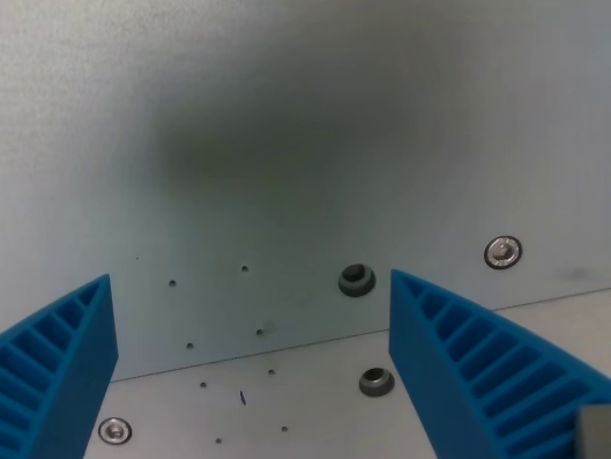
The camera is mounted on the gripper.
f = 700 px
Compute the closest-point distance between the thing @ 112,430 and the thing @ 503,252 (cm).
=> Approx. 20.3 centimetres
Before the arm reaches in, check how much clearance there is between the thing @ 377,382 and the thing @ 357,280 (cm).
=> Approx. 4.4 centimetres
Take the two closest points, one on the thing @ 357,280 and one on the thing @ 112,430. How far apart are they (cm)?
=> Approx. 13.6 centimetres
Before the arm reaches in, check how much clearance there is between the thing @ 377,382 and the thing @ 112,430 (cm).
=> Approx. 12.4 centimetres
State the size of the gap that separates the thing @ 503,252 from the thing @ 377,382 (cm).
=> Approx. 7.5 centimetres
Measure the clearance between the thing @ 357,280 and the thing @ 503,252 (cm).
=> Approx. 5.3 centimetres
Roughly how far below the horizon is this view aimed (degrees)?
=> Approx. 67 deg
